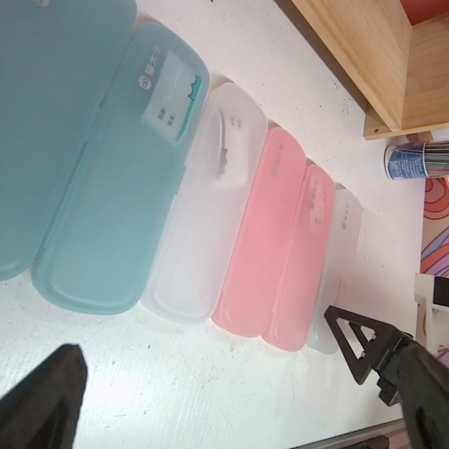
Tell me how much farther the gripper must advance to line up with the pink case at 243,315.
165 millimetres.
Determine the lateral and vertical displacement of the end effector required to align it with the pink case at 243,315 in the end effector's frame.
Left by 6 millimetres, down by 163 millimetres.
